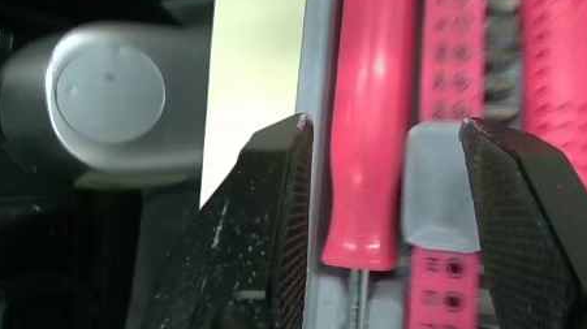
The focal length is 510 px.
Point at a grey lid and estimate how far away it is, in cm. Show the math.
Pixel: (436, 206)
Edges: (426, 122), (442, 248)
Size in the image = √((442 − 426)² + (248 − 122)²) = 127 px
Actual size ≈ 3.1 cm
Distance = focal length × actual size / size in the image = 510 × 3.1 / 127 = 12.4 cm
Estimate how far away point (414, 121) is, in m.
0.137
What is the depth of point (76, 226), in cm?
27.3
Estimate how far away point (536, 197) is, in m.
0.067
